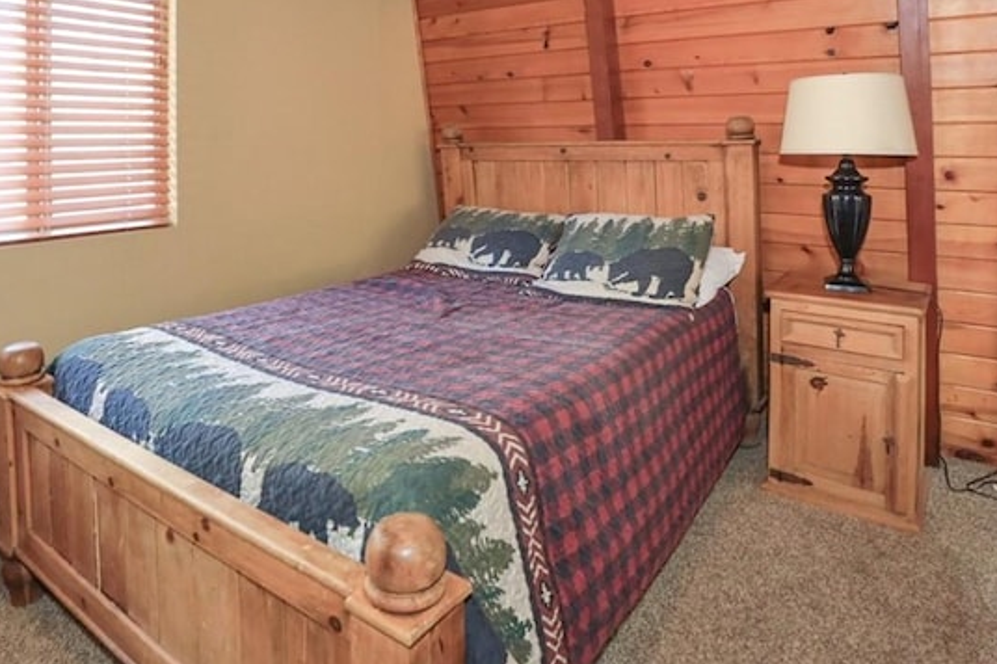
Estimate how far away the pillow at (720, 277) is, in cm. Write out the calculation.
Endpoints: (722, 246), (700, 308)
Physical size ≈ 23.2 cm
Apparent size = √((722 − 700)² + (308 − 246)²) = 66 px
Focal length ≈ 780 px
Distance from the camera = focal length × physical size / apparent size = 780 × 23.2 / 66 = 274.2 cm
